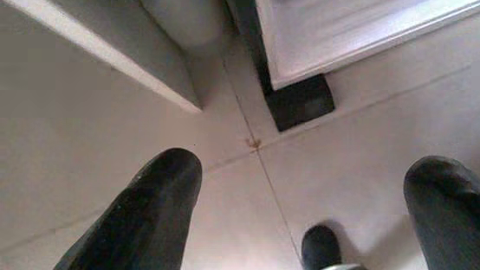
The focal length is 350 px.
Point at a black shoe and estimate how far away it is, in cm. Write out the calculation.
Position in the image: (321, 245)
Endpoints: (302, 257), (340, 252)
Span in the image = sqrt((340 - 302)^2 + (257 - 252)^2) = 38 px
True span: about 6.6 cm
Depth = focal length * true span / span in the image = 350 * 6.6 / 38 = 60.8 cm
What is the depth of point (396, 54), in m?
0.652
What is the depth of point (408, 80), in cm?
64.9
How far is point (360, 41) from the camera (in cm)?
57.2
